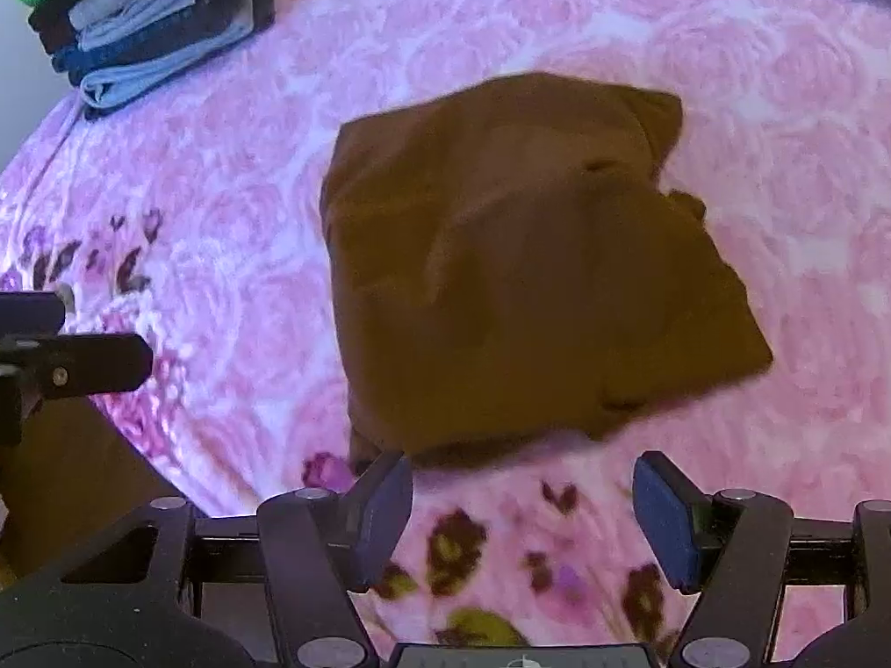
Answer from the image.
the brown garment est. width	28.0 centimeters
